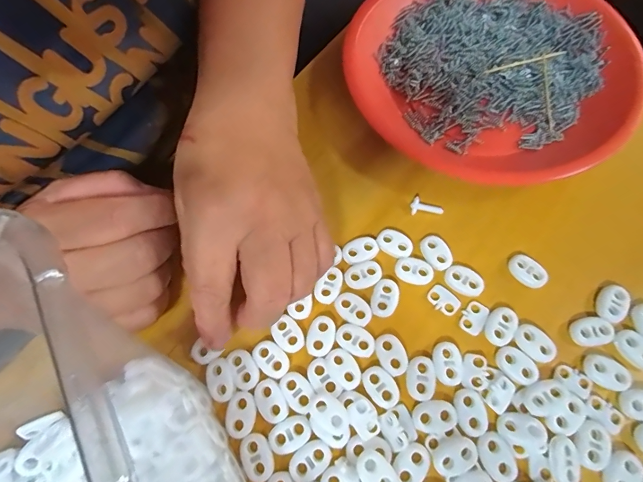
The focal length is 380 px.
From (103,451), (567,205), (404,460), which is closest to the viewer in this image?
(103,451)

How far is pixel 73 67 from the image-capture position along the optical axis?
19.5cm

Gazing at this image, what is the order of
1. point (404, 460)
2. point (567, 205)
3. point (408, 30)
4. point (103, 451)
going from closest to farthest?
point (103, 451)
point (404, 460)
point (567, 205)
point (408, 30)

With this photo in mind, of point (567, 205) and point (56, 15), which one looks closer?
point (56, 15)

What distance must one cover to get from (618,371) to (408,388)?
0.109m

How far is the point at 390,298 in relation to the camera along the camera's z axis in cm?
21.7

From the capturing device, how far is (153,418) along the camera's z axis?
0.165 m

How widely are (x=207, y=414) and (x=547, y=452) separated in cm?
16.5

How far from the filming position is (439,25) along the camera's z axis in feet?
0.949

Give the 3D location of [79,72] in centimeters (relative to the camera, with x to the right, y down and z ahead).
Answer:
(-12.7, -8.9, 19.8)

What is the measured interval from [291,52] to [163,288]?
0.155 m

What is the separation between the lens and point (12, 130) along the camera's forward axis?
18.1 centimetres

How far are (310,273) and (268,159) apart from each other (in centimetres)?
6.1

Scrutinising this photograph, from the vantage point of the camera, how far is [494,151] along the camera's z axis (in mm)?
252

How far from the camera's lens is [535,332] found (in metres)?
0.206

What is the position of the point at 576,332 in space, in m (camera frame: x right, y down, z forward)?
(0.139, 0.050, 0.206)

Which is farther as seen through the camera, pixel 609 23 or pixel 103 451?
pixel 609 23

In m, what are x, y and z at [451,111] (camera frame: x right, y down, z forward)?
(0.090, -0.090, 0.262)

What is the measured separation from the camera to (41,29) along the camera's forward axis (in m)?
0.177

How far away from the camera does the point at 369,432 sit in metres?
0.187

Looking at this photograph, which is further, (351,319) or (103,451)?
(351,319)

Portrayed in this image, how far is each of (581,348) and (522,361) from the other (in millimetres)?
36

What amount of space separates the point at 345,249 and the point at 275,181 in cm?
7.0
